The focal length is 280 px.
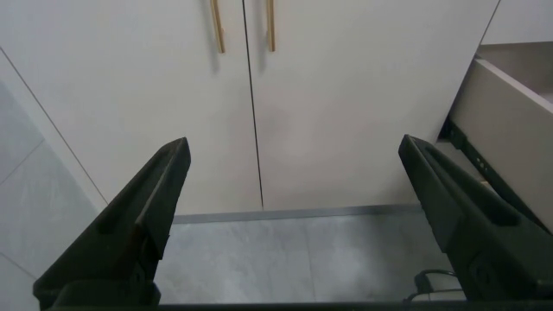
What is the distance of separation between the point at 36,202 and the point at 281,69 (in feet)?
1.714

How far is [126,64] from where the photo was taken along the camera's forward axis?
0.464 m

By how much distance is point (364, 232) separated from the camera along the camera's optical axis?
82.8 centimetres

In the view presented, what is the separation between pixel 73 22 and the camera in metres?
0.416

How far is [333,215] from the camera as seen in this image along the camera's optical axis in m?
0.871

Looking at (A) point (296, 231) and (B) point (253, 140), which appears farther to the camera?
(A) point (296, 231)

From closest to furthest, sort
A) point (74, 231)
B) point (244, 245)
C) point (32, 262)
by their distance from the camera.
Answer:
1. point (32, 262)
2. point (74, 231)
3. point (244, 245)

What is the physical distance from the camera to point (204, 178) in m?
0.659

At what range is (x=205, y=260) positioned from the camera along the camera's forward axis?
0.779 m

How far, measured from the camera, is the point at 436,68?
507mm

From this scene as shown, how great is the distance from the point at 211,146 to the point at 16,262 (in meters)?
0.391

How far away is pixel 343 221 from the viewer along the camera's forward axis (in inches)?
33.75

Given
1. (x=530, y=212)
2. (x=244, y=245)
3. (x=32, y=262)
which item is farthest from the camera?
(x=244, y=245)

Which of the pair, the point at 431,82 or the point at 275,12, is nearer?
the point at 275,12

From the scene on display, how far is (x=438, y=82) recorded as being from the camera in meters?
0.526

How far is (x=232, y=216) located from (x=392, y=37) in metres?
0.631

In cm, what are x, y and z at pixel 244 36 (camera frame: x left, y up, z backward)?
(4.9, 19.8, -45.0)

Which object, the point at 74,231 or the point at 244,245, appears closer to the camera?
the point at 74,231

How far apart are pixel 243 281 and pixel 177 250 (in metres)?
0.214

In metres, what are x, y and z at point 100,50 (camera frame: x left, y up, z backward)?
(0.280, 0.175, -0.445)

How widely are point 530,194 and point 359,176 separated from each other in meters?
0.325

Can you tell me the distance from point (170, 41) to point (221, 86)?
0.109 m

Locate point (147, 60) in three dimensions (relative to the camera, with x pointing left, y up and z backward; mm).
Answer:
(212, 164, -462)
